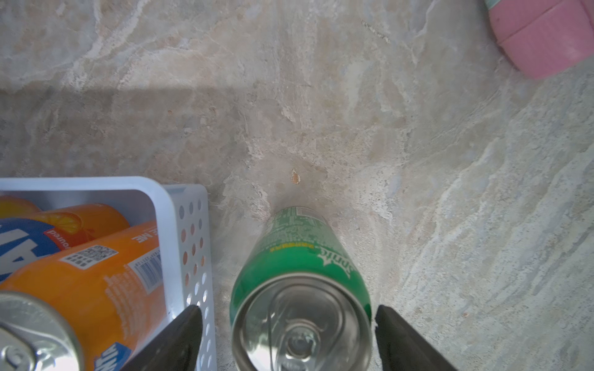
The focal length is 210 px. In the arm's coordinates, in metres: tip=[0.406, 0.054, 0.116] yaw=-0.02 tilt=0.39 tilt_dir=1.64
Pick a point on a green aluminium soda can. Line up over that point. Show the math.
Green aluminium soda can: pixel (299, 257)
Spot straight below the gripper: (289, 316)
Offset right in the image ≈ 0.004 m
Offset up in the image ≈ 0.028 m
Image right, in the arm's axes = (cos(yaw), sin(yaw)) = (cos(-0.02), sin(-0.02)) = (1.000, -0.020)
Image up, in the arm's axes = (-sin(yaw), cos(yaw)) = (0.020, 1.000)
Move = offset right × image right + offset up × image up = 0.004 × (1.000, -0.020) + 0.028 × (0.020, 1.000) = (0.005, 0.028) m
Target = tip + move = (0.406, 0.054) + (0.005, 0.028) = (0.411, 0.082) m
Distance to move = √(0.005² + 0.028²) = 0.028 m
Lined up already (within 0.02 m)? 0.028 ≥ 0.02, so no
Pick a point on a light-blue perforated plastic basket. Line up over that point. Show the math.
Light-blue perforated plastic basket: pixel (189, 244)
Spot straight below the gripper: (289, 316)
Offset right in the image ≈ -0.066 m
Offset up in the image ≈ 0.018 m
Image right, in the arm's axes = (cos(yaw), sin(yaw)) = (cos(-0.02), sin(-0.02)) = (1.000, -0.020)
Image up, in the arm's axes = (-sin(yaw), cos(yaw)) = (0.020, 1.000)
Move = offset right × image right + offset up × image up = -0.066 × (1.000, -0.020) + 0.018 × (0.020, 1.000) = (-0.066, 0.019) m
Target = tip + move = (0.406, 0.054) + (-0.066, 0.019) = (0.340, 0.073) m
Distance to move = √((-0.066)² + 0.019²) = 0.069 m
Lined up already (within 0.02 m)? 0.069 ≥ 0.02, so no
